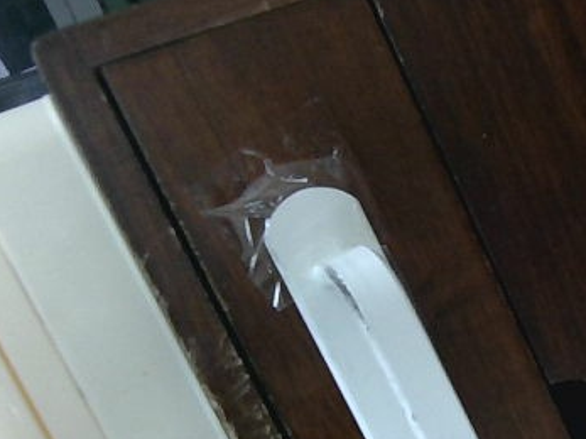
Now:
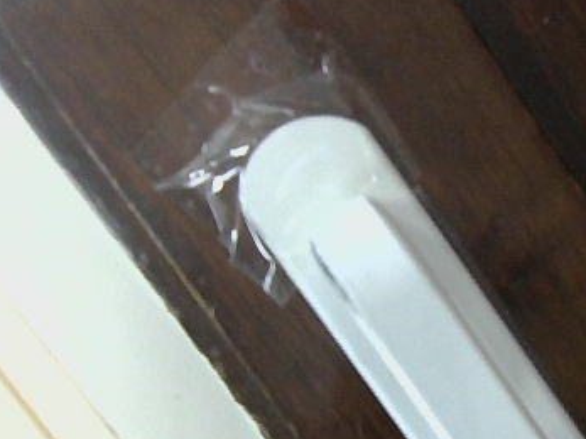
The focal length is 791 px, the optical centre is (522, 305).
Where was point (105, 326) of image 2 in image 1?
[95, 305]
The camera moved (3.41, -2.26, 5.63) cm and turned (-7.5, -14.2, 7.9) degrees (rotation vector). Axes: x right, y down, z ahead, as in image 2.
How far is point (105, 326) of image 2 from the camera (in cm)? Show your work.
Match in image 1: (95, 305)
Lens distortion: small
Without the rotation = (95, 305) rotated by (7.5, 14.2, -7.9) degrees = (318, 246)
Parallax in x = 318 − 105 = 213 px
Pixels from centre = 318 − 522 = -204 px
Depth = (focal length × move right − pixels from centre × move ahead) / parallax = (791 × 3.41 − (-204) × 5.63) / 213 = (2697.31 − (-1148.52)) / 213 = 3845.83 / 213 = 18.1 cm
